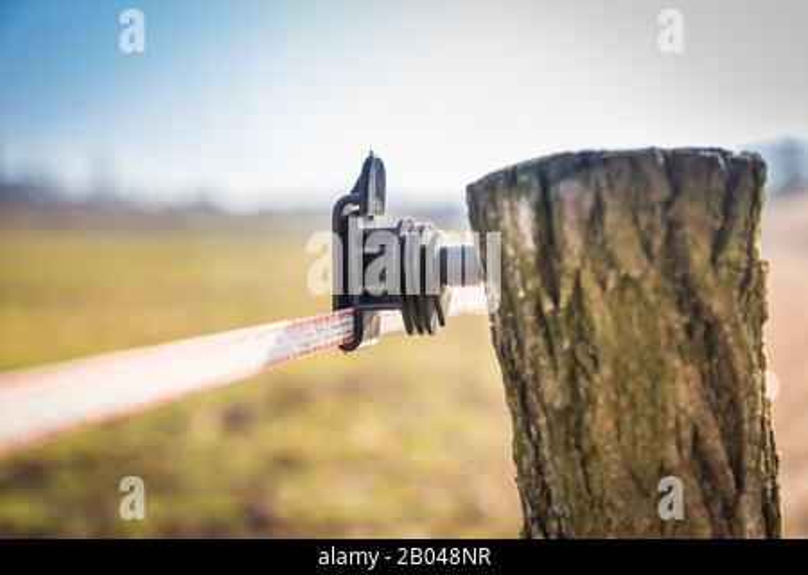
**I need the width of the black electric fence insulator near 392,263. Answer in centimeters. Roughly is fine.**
Around 5cm

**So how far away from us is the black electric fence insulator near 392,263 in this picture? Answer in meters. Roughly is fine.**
Around 0.49m

